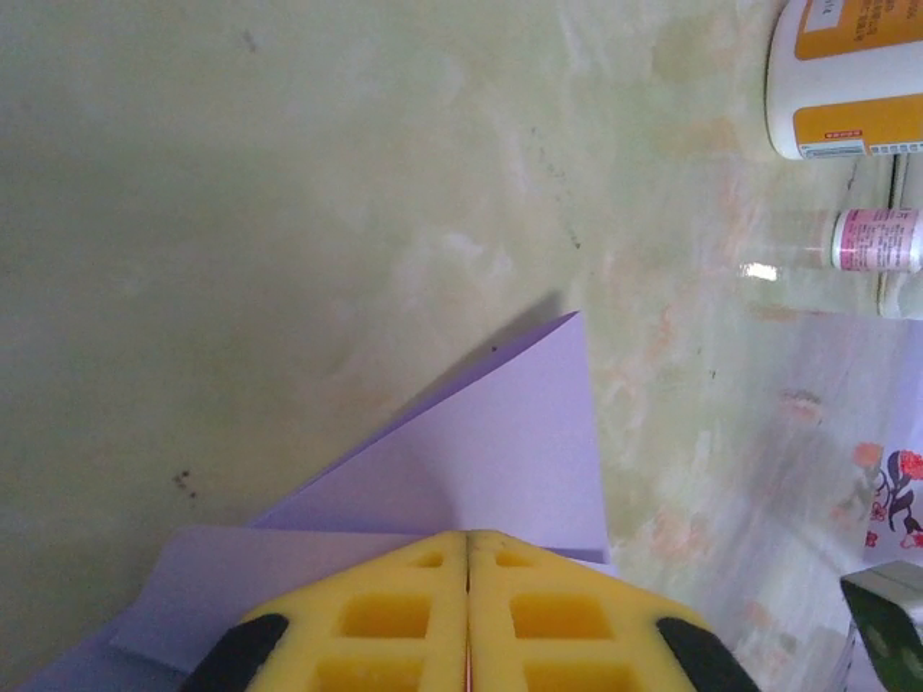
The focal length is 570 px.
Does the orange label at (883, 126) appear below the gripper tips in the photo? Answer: No.
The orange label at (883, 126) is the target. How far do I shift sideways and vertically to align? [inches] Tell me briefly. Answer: 4.6 inches right and 1.9 inches up to line up with the orange label at (883, 126).
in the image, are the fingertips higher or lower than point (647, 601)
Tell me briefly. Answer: In the image, the fingertips appear higher than point (647, 601).
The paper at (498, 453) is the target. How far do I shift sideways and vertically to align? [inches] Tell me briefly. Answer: 0.2 inches right and 0.3 inches up to line up with the paper at (498, 453).
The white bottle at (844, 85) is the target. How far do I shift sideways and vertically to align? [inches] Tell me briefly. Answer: 4.1 inches right and 2.3 inches up to line up with the white bottle at (844, 85).
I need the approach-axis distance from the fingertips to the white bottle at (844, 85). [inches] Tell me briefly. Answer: The white bottle at (844, 85): 4.2 inches.
